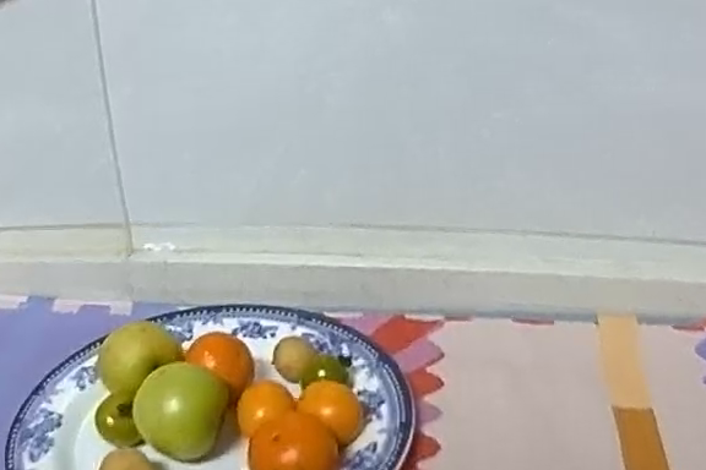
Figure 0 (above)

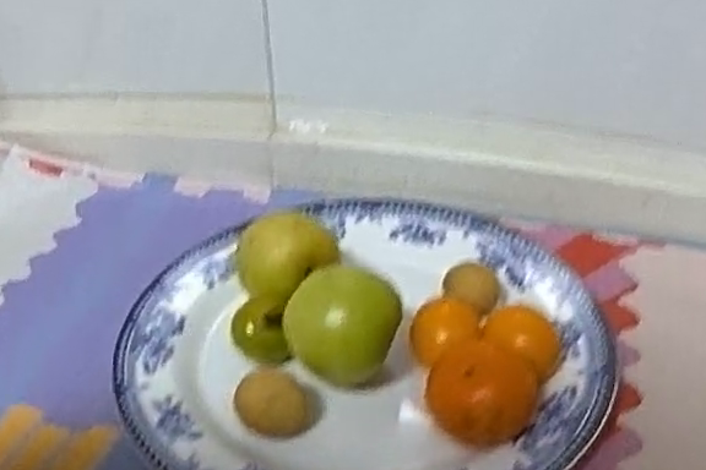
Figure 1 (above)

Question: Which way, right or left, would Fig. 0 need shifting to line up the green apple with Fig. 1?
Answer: Right

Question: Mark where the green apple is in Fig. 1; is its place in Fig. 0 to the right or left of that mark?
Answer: Left

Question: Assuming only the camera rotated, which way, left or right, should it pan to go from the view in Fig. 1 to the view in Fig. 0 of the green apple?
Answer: Right

